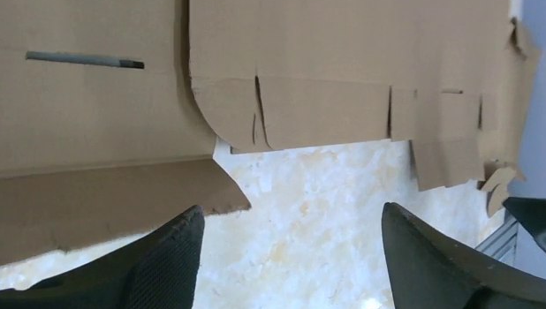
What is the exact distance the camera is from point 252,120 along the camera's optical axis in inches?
11.38

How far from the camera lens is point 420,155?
47.2 centimetres

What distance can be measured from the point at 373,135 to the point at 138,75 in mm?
247

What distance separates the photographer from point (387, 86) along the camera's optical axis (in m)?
0.40

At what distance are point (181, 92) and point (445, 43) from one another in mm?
366

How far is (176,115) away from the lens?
257mm

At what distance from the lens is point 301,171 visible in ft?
1.16

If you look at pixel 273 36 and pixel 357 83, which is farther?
pixel 357 83

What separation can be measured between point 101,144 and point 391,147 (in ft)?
1.04

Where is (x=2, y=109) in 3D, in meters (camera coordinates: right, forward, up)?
(-0.133, 0.194, 0.022)

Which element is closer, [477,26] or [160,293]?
[160,293]

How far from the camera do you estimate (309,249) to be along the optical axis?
377 millimetres

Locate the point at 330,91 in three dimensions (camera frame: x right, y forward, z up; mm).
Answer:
(52, 342, 57)

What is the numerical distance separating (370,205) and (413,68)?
165 millimetres

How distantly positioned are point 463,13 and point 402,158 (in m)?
0.21

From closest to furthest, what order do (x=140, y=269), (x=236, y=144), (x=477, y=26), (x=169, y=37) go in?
(x=140, y=269), (x=169, y=37), (x=236, y=144), (x=477, y=26)

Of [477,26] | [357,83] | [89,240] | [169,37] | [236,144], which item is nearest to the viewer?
[89,240]

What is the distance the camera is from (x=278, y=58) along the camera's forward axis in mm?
298

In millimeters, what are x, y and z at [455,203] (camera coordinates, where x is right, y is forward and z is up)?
(279, 565, -75)

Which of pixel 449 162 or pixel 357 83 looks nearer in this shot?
pixel 357 83

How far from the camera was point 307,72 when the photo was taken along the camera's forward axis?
12.67 inches

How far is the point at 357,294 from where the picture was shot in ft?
1.45

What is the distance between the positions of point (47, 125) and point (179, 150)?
82 mm
